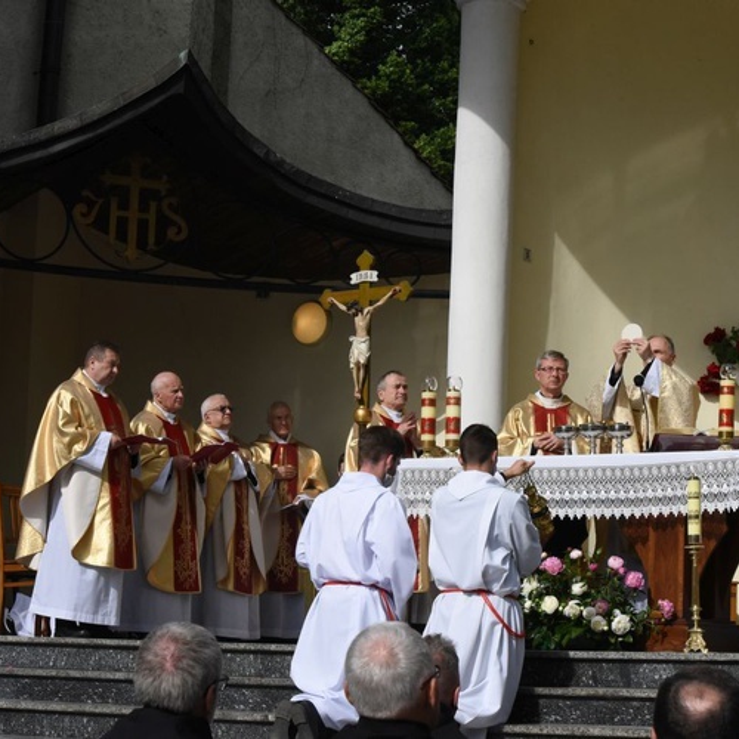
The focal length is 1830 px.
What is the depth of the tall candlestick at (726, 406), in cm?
997.7
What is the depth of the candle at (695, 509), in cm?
946.1
